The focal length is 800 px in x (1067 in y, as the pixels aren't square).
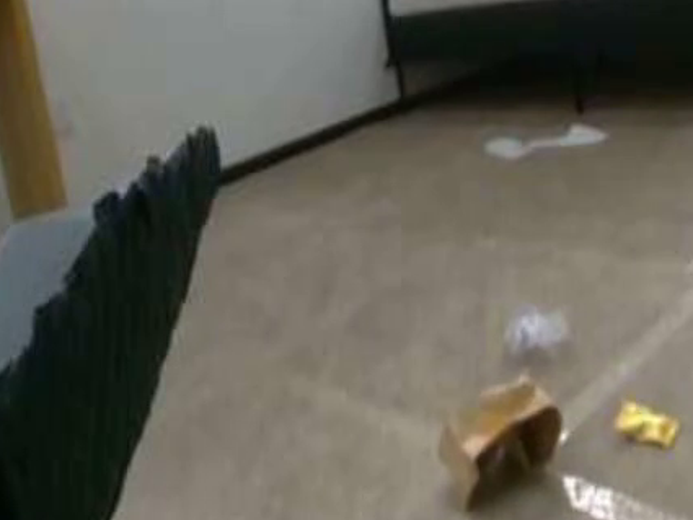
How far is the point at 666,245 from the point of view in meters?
1.58

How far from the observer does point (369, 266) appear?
1.94m

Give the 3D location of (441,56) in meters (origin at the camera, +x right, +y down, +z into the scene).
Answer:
(0.406, -0.648, 3.297)

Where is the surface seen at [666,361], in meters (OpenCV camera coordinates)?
(0.505, 0.122, 1.202)

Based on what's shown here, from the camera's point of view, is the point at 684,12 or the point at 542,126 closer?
the point at 684,12

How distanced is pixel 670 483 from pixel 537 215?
102.5 cm

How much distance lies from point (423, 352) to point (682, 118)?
4.573 ft

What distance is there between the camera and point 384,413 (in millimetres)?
1313

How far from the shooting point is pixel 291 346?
164.2cm

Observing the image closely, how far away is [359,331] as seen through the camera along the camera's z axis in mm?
1618

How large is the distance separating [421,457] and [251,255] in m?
1.16

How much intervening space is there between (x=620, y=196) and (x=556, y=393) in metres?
0.83

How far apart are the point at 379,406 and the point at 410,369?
0.347ft

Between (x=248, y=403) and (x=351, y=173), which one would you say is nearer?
(x=248, y=403)

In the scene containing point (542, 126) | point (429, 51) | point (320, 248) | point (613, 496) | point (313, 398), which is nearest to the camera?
point (613, 496)

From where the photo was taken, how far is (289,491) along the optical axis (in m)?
1.20

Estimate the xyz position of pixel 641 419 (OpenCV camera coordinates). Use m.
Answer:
(0.409, 0.167, 1.064)

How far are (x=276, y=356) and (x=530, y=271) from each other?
1.751 feet

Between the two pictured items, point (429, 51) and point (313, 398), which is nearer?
point (313, 398)

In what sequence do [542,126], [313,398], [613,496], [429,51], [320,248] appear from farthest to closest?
[429,51] → [542,126] → [320,248] → [313,398] → [613,496]

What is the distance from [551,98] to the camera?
314.8 centimetres

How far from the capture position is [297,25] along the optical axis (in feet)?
10.51

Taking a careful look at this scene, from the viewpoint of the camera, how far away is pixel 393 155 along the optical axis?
285.5cm
